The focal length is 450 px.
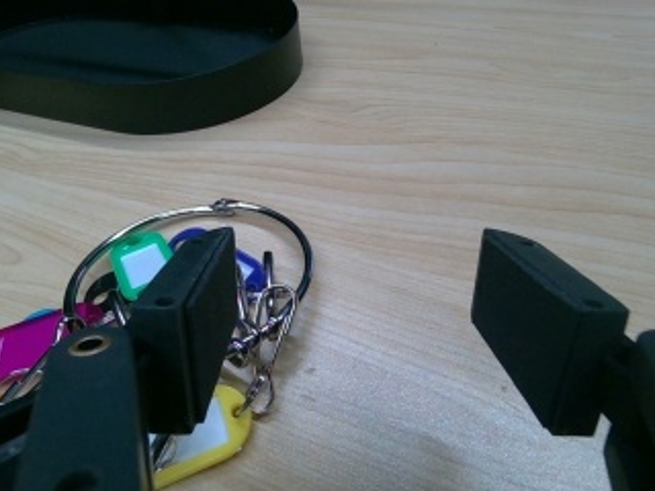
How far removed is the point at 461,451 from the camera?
0.400 ft

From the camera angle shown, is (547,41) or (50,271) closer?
(50,271)

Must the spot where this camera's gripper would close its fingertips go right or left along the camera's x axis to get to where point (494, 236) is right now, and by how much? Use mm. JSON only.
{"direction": "right", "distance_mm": 29}

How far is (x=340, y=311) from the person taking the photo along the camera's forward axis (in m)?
0.156

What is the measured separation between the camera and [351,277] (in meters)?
0.167

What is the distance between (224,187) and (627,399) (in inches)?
7.00

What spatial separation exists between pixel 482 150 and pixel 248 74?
5.06 inches

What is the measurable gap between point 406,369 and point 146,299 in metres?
0.093

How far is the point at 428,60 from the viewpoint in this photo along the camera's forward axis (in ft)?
0.949

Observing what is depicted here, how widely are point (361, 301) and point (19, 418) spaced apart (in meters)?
0.112

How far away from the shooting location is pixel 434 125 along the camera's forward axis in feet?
0.768

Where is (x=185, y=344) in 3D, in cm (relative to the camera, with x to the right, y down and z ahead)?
(-2.2, 1.5, 6.9)

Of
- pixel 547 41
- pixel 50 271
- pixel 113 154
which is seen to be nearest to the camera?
pixel 50 271

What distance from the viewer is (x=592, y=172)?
201 mm

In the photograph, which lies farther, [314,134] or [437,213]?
[314,134]

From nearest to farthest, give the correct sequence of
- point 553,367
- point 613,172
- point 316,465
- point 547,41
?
point 553,367
point 316,465
point 613,172
point 547,41

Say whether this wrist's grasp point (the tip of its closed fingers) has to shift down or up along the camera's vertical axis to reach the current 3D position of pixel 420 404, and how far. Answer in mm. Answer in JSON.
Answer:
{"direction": "down", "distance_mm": 40}

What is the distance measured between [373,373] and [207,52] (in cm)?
27.1

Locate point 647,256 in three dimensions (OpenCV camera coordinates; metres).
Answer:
(0.119, 0.004, 0.166)

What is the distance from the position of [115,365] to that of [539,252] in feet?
0.257

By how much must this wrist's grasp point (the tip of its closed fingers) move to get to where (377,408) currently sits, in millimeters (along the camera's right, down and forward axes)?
(8, 42, 19)

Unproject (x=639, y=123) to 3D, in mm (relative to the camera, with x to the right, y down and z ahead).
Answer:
(157, -61, 225)

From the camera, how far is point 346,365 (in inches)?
5.58

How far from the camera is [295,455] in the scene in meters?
0.123

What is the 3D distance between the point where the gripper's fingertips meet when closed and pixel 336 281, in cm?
5.4

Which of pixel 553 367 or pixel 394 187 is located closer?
pixel 553 367

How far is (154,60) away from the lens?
0.314 meters
